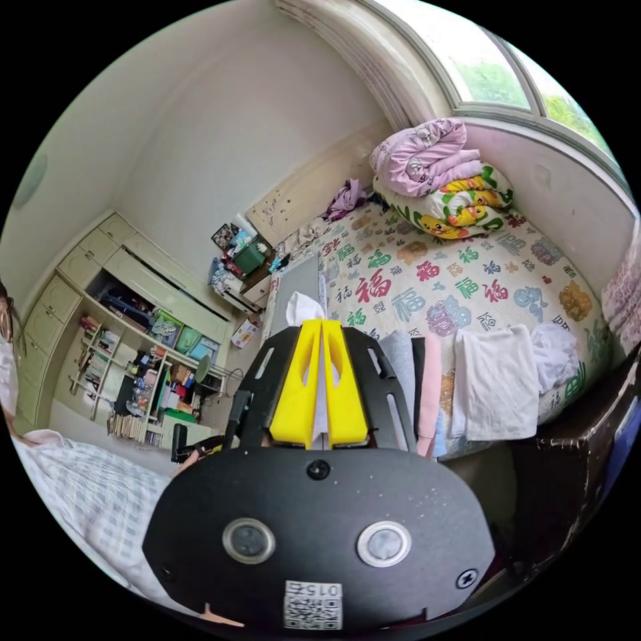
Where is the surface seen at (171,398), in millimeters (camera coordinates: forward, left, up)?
(2326, 2424, -1180)

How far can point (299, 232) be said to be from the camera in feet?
7.35

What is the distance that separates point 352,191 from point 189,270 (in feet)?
9.99

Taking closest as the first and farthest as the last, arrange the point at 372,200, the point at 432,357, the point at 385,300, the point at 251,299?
the point at 432,357, the point at 385,300, the point at 372,200, the point at 251,299

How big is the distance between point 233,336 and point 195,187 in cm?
240.1

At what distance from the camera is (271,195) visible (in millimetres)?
2174

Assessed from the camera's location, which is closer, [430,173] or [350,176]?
[430,173]

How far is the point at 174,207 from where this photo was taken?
2.00m

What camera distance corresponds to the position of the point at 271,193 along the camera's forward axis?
215.3cm

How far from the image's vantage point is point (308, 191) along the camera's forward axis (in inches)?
83.83

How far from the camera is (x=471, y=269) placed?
84.0 centimetres

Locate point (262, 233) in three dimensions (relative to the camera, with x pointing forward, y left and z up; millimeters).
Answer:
(2499, 859, 1366)

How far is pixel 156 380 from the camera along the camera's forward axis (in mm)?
2015

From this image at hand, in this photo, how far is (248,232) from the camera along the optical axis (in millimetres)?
2427

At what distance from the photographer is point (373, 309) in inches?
45.03

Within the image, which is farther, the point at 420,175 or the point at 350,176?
the point at 350,176

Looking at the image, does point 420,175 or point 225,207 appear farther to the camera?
point 225,207

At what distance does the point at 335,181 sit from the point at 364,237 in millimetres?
1177

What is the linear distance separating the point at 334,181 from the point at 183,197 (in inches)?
86.85

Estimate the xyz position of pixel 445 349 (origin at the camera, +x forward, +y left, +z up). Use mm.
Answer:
(774, -595, -112)

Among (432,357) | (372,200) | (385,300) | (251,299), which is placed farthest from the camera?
(251,299)

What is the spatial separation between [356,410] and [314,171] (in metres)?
2.78

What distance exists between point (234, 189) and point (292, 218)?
38.06 inches
